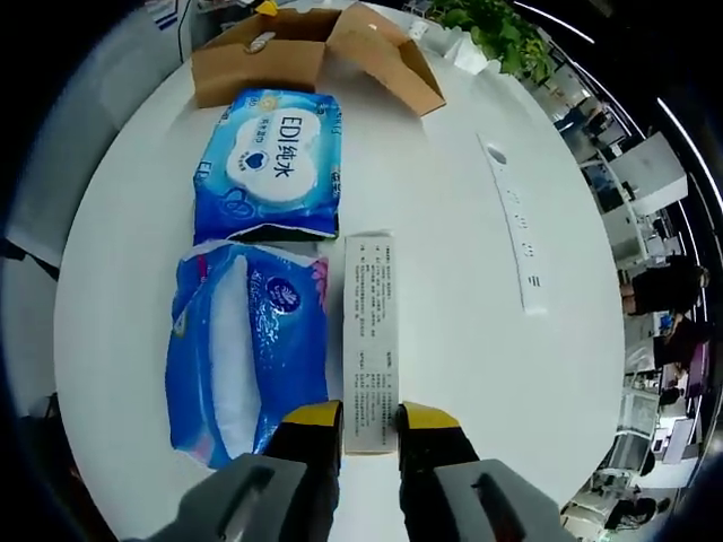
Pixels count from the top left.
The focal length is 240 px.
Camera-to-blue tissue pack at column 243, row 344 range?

10.0 centimeters

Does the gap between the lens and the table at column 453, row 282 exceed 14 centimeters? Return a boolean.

True

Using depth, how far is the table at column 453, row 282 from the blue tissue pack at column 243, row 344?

18.2 centimeters

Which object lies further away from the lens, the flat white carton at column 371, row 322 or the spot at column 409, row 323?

The spot at column 409, row 323

